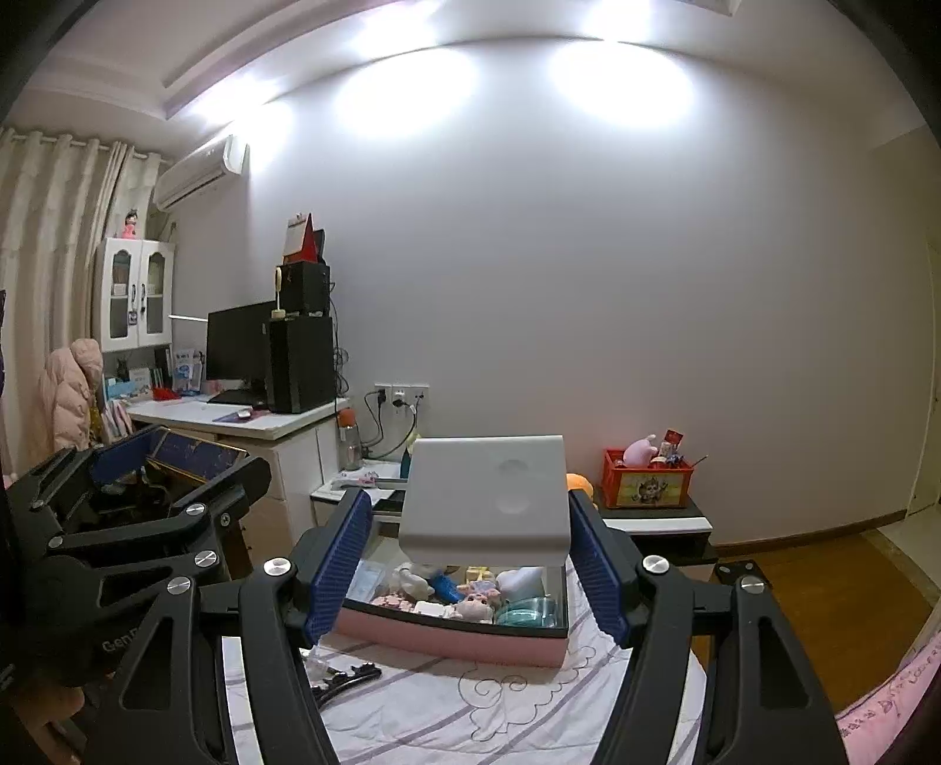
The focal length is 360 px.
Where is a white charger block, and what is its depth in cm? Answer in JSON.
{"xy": [481, 500], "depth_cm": 10.0}
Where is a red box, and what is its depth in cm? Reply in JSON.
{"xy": [625, 487], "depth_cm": 117.1}
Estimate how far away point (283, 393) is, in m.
1.243
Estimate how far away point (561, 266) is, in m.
1.281
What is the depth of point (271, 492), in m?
1.103
